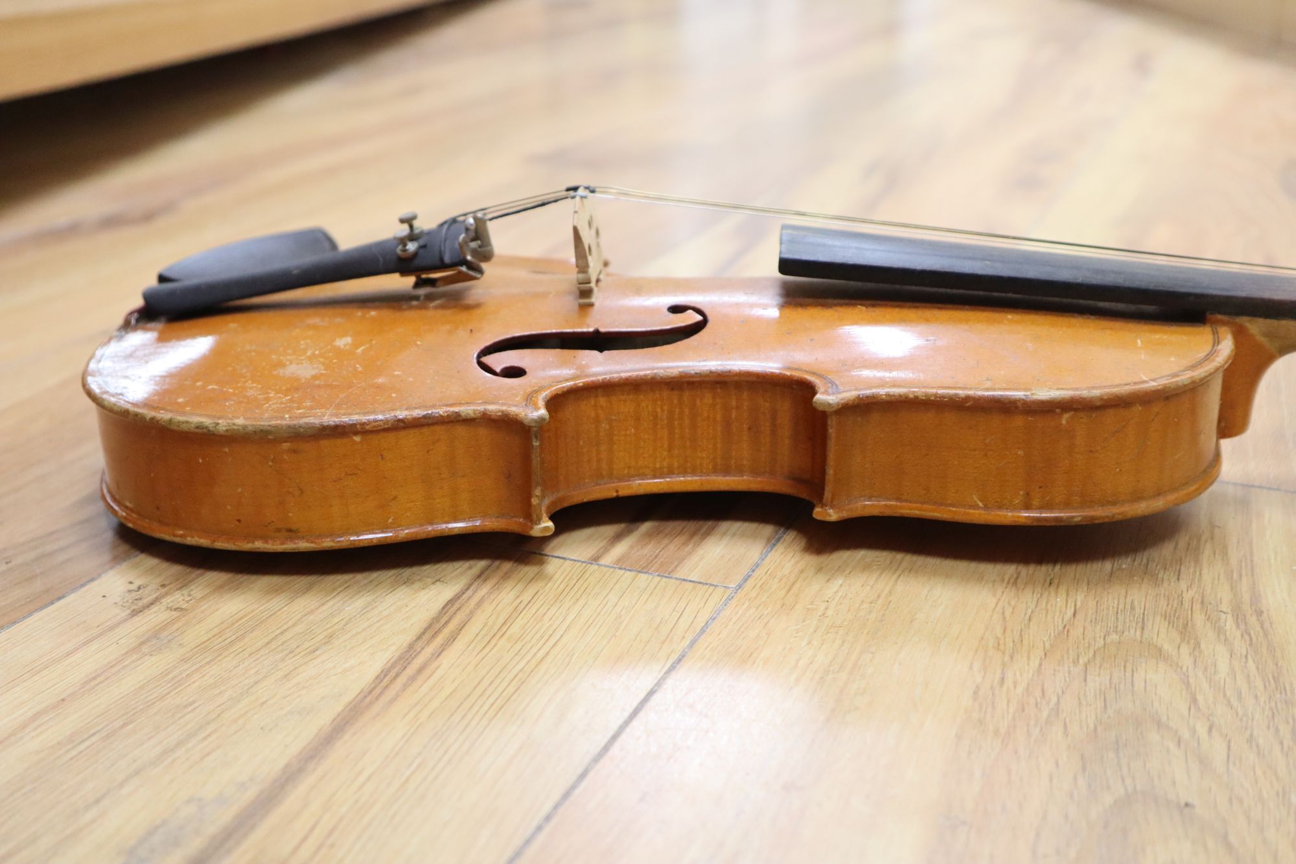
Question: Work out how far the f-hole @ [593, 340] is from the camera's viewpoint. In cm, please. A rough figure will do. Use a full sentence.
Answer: Looking through the camera, the f-hole @ [593, 340] is about 57 cm away.

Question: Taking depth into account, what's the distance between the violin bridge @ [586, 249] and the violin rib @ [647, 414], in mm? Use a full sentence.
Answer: In the real scene, the violin bridge @ [586, 249] and the violin rib @ [647, 414] are separated by 68 mm, point to point.

